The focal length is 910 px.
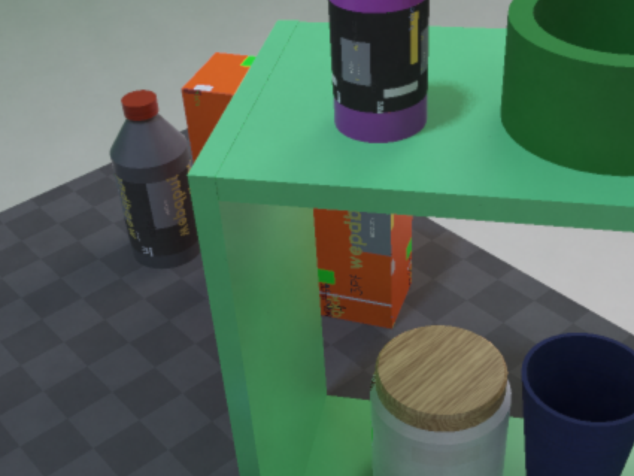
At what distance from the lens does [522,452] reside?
63.4 centimetres

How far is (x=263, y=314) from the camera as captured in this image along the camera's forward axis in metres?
0.484

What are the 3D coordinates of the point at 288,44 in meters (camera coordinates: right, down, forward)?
(-0.015, -0.103, 0.488)

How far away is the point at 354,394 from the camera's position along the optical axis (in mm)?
704

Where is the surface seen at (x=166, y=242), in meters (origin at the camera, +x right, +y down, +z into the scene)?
(-0.136, 0.004, 0.826)

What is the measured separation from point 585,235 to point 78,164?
1235 millimetres

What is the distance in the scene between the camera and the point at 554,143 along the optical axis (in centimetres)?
37.6

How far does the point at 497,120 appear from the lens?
16.21 inches

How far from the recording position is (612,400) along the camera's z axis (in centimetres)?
58.2

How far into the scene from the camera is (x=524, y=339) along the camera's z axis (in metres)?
0.742

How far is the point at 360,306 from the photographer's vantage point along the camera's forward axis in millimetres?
757

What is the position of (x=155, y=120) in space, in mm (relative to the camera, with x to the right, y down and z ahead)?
(-137, -100, 782)

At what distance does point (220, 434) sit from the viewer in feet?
2.228
